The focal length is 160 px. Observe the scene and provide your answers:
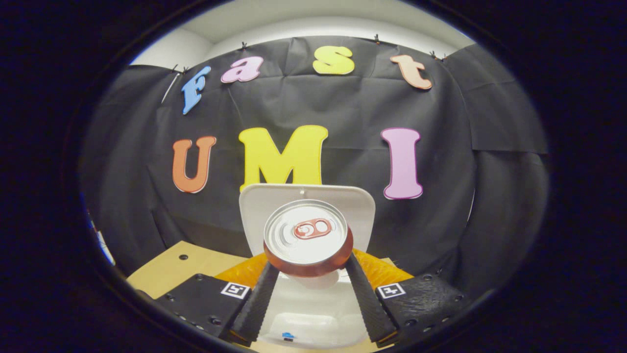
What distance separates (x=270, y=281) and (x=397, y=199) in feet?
1.906

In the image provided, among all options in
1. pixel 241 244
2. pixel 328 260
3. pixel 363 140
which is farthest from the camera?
pixel 241 244

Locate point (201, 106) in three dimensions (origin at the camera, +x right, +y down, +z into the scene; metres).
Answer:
(-0.579, -0.440, 0.542)

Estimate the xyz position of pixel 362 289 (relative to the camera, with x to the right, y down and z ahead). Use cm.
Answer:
(2.8, 7.3, 7.0)

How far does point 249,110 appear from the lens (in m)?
0.550

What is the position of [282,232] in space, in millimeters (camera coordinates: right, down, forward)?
(-23, 40, 102)

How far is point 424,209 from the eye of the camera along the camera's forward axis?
21.71 inches

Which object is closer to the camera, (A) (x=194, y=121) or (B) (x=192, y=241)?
(A) (x=194, y=121)

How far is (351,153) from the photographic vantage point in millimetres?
551

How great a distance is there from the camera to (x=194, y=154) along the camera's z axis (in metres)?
0.566

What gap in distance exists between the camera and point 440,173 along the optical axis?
0.518m

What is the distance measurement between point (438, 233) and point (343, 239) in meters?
0.776

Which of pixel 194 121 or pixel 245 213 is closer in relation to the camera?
pixel 245 213

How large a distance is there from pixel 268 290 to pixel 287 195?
0.140 metres

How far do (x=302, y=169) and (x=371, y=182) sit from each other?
0.848 ft

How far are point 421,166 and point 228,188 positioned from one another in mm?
798

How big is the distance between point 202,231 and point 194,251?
16.2 cm

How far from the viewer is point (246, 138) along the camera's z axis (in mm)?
560

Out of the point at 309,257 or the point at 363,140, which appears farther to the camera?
the point at 363,140

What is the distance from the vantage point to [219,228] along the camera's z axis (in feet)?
1.955

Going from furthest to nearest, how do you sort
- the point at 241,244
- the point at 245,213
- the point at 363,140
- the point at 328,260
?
1. the point at 241,244
2. the point at 363,140
3. the point at 245,213
4. the point at 328,260

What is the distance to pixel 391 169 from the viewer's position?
0.531 m

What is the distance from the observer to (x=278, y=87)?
1.768 feet
